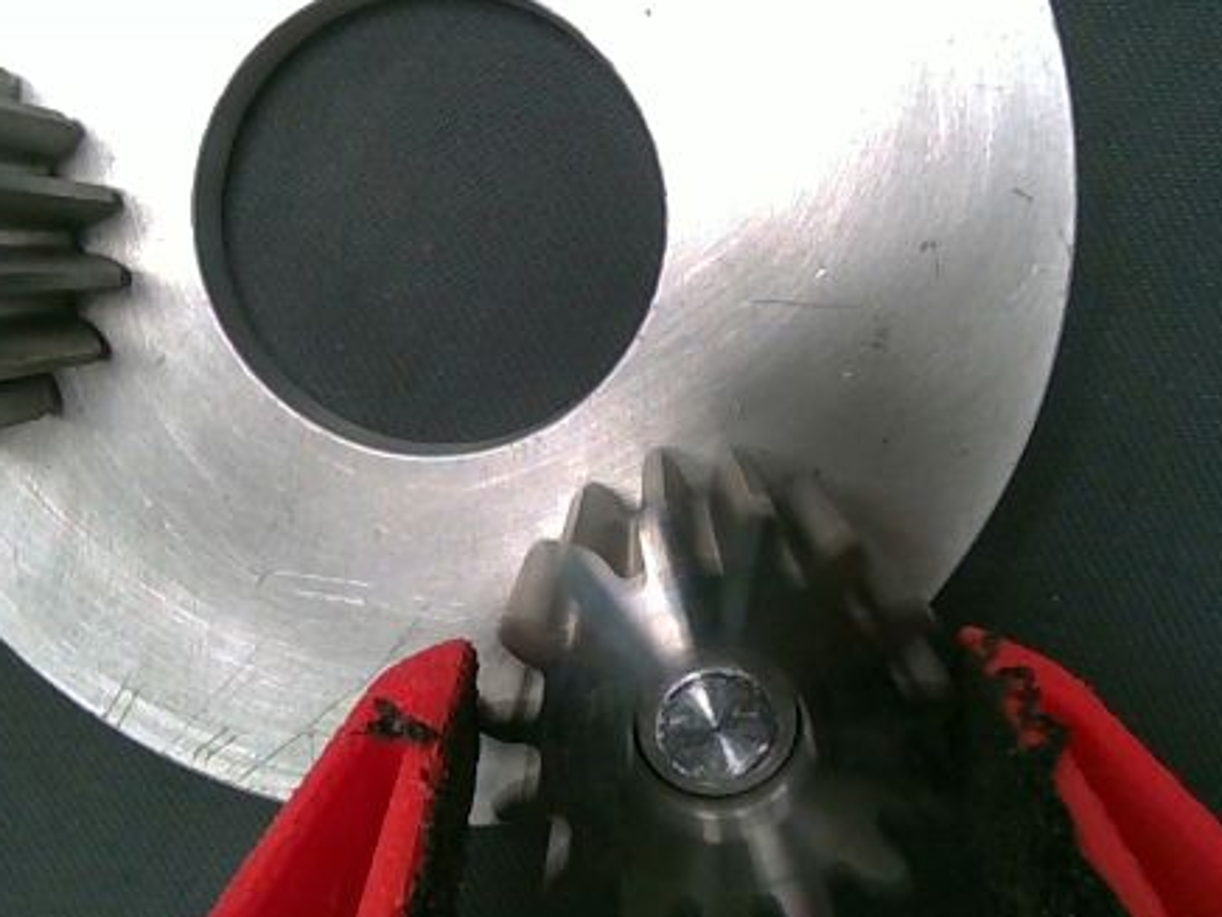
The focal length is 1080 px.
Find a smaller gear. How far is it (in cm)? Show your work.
Pixel: (735, 719)
Opposite edges: (529, 667), (935, 751)
Size in the image = sqrt((935 - 529)^2 + (751 - 667)^2) = 415 px
True size ≈ 3.5 cm
Distance = focal length * true size / size in the image = 1080 * 3.5 / 415 = 9.1 cm
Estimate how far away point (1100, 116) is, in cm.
12.0
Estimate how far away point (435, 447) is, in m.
0.123
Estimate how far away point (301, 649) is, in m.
0.122
